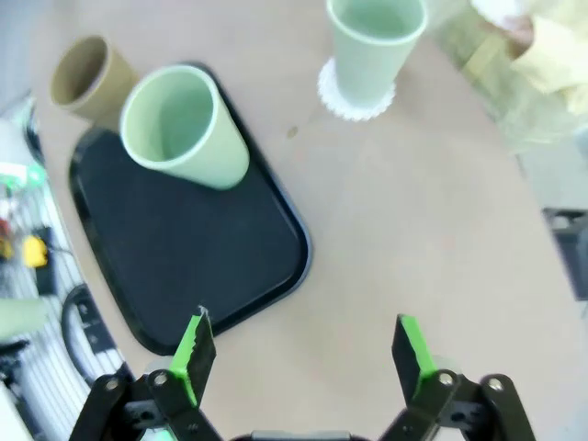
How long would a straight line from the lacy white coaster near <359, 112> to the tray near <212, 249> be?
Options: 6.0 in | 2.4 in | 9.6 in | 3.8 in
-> 9.6 in
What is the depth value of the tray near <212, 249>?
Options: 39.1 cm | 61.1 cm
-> 39.1 cm
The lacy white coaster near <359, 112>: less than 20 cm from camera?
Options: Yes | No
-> No
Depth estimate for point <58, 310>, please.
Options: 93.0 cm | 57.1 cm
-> 57.1 cm
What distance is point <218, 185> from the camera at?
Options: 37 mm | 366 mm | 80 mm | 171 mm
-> 366 mm
